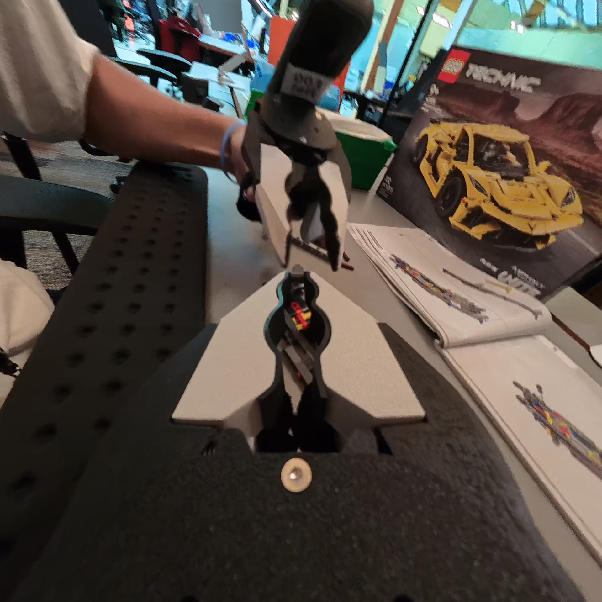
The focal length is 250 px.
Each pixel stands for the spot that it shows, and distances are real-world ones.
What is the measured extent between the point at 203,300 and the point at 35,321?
5.20 inches

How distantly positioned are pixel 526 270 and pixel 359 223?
0.863 ft

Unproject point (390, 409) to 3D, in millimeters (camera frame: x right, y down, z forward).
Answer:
(23, 28, 66)

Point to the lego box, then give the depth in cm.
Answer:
(488, 162), 39.9 cm

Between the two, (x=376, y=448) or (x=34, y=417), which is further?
(x=34, y=417)

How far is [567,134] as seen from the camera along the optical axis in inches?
12.78

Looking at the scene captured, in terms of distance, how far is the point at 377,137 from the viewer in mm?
522

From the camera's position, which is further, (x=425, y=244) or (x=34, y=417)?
(x=425, y=244)

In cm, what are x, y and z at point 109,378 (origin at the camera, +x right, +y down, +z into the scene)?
(-11.6, 4.7, 15.3)

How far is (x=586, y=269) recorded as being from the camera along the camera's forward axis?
32.8 centimetres

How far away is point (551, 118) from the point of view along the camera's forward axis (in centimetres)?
33.4

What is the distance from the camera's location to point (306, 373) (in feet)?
0.67

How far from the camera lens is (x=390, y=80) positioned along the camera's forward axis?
4.28 metres

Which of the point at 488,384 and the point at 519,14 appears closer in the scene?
the point at 488,384

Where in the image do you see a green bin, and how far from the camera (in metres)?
(361, 156), 0.526 metres

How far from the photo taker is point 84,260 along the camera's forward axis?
0.21 meters

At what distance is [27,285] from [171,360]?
27.1 cm

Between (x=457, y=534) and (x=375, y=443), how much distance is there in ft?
0.06

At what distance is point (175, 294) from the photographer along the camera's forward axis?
0.693 feet
